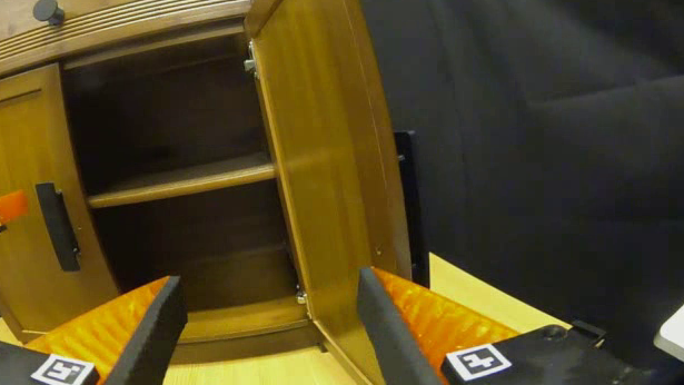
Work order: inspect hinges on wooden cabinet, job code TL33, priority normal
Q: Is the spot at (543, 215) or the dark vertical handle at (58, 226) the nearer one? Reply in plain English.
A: The dark vertical handle at (58, 226) is nearer.
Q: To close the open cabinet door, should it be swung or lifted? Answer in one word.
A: Swung
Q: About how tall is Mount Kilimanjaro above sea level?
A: Mount Kilimanjaro is about 5,895 metres tall.
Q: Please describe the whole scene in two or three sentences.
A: A wooden cabinet stands on a light wood-look floor with its right side open, showing dark, empty compartments. A dark cloth hangs to the right of it. Black and orange gripper fingers reach in from the bottom of the view.
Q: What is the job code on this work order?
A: The job code is TL33.
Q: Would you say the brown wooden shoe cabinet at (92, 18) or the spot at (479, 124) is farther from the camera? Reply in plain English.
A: the spot at (479, 124)
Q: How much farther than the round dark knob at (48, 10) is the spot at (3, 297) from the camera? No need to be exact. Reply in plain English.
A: 10cm more distance.
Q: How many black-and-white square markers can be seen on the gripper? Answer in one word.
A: Two
